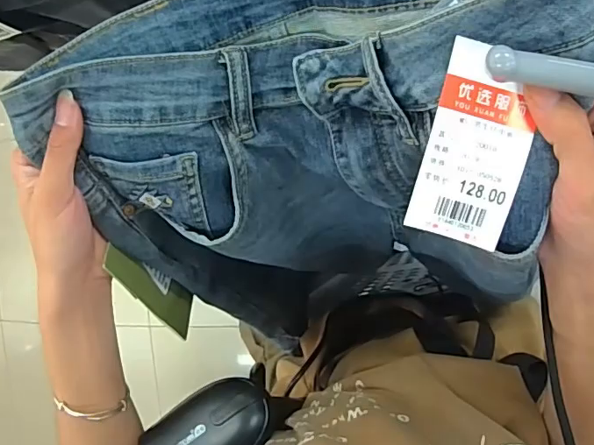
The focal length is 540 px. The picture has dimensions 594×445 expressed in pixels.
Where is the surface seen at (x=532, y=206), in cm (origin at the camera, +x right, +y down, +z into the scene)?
(10.7, -0.6, 22.8)

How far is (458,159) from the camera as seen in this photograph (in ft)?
0.742

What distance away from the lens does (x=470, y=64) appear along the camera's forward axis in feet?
0.692

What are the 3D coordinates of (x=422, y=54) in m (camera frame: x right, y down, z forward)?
(0.054, -0.072, 0.219)

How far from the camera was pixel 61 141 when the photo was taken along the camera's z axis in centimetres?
26.9

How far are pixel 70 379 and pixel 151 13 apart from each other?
23.0 cm

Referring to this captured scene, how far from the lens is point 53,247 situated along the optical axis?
27.8 cm

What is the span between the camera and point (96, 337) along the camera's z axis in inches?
12.69

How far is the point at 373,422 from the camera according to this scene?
0.312m

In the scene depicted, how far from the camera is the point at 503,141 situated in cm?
21.9

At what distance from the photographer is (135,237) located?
0.322 metres

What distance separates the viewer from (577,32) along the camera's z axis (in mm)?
187

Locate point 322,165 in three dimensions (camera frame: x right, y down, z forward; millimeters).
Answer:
(16, -35, 334)
